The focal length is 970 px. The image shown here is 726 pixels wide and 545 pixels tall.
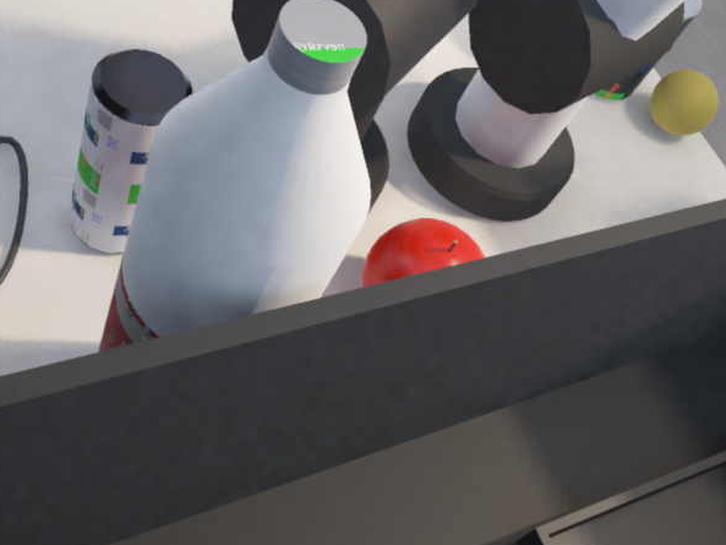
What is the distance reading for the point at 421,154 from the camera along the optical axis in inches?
28.23

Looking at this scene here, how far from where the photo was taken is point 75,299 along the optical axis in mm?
581

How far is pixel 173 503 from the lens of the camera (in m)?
0.50

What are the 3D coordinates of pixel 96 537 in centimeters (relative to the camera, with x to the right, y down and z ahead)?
(-13.2, 13.1, 48.8)

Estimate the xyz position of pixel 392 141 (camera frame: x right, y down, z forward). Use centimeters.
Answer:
(2.2, -10.0, 73.6)

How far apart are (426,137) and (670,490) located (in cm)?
29.5

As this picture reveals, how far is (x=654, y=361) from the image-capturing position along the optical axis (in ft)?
2.31

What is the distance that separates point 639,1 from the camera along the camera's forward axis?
0.57 m

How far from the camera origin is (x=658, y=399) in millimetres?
686

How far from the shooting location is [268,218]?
346mm

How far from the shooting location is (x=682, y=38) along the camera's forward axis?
42.52 inches

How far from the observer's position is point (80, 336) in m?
0.57

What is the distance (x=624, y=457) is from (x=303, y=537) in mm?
233

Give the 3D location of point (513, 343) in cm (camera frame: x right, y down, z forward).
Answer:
(7.9, 3.7, 50.9)

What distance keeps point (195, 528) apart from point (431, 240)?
0.709 ft
